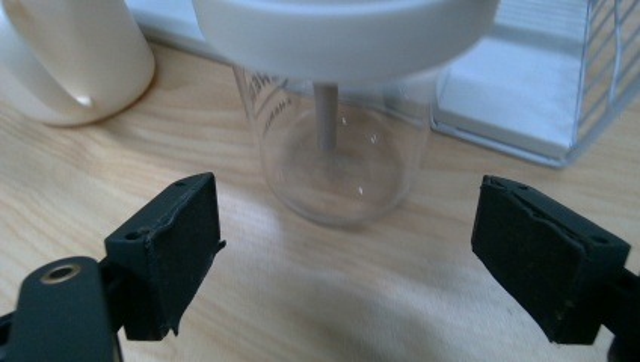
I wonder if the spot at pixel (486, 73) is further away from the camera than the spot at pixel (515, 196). yes
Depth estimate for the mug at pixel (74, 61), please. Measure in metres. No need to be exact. 0.17
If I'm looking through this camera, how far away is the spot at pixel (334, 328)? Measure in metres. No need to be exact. 0.12
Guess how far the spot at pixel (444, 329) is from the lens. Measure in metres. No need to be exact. 0.12
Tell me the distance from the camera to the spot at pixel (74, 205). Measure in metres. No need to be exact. 0.16
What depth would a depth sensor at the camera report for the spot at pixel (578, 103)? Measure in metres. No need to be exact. 0.17
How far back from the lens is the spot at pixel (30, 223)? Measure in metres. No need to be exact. 0.16
